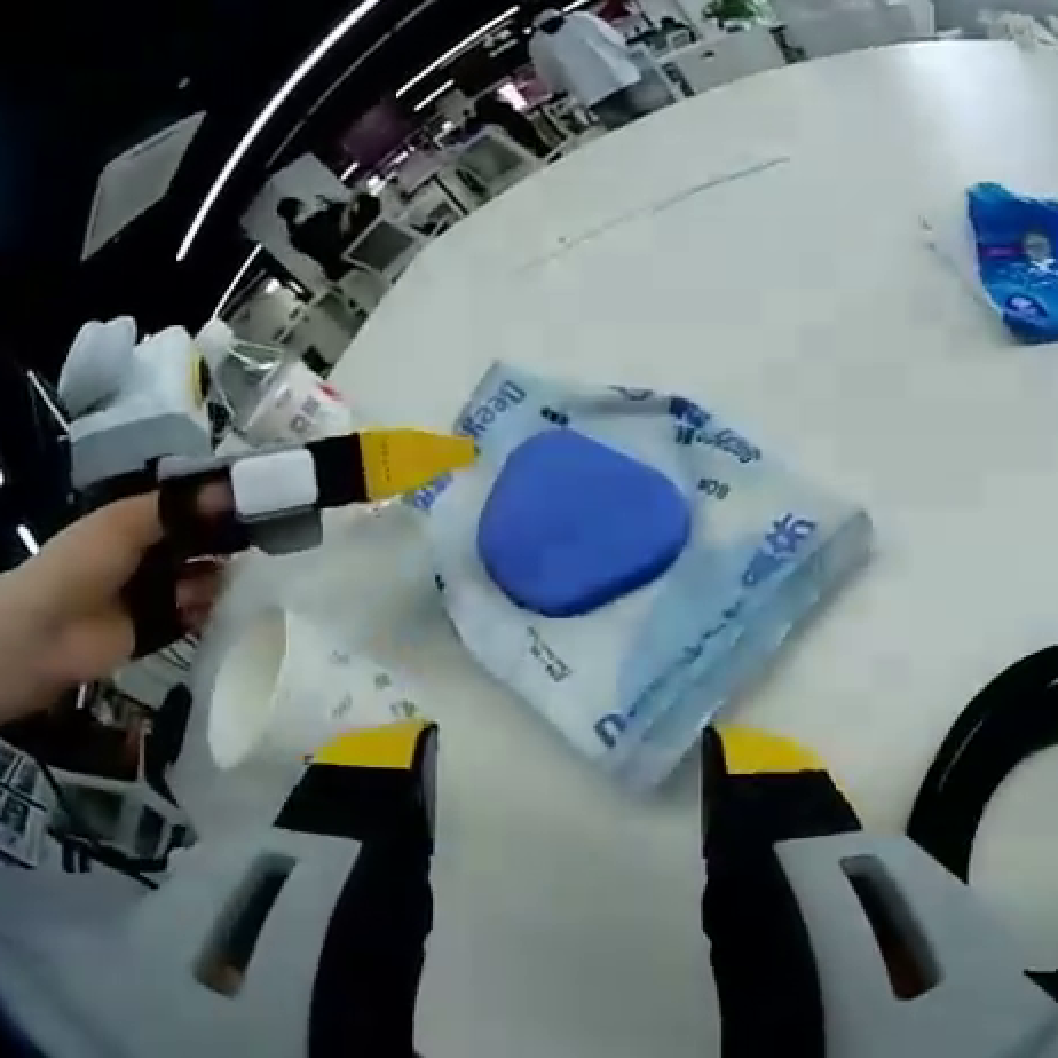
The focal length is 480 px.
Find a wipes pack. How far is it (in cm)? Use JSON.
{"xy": [630, 674], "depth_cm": 13.9}
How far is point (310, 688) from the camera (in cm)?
13.0
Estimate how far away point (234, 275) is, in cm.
436.1
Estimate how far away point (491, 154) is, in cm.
209.1
